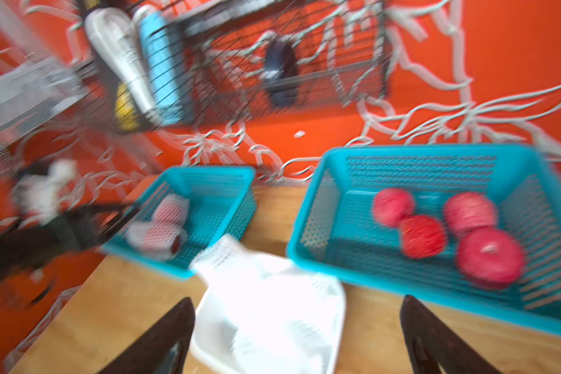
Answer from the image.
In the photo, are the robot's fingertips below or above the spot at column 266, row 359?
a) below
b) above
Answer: b) above
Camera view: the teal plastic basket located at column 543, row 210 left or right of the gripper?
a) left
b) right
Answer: b) right
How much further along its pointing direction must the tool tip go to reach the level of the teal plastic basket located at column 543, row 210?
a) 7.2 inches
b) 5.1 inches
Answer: a) 7.2 inches
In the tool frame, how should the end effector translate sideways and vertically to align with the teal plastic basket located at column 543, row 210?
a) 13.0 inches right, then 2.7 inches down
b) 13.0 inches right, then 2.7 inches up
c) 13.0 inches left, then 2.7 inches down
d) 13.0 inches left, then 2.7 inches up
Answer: a) 13.0 inches right, then 2.7 inches down
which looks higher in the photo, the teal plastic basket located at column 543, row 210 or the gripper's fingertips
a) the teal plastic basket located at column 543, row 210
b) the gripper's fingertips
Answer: a) the teal plastic basket located at column 543, row 210
